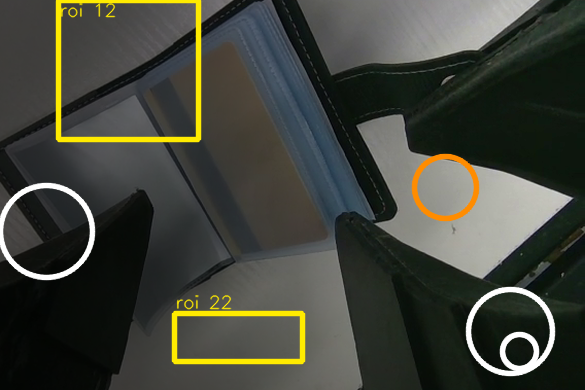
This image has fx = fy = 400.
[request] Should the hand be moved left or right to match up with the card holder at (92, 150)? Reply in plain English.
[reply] Looks like left.
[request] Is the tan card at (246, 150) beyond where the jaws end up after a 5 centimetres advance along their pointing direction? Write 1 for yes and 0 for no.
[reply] 0
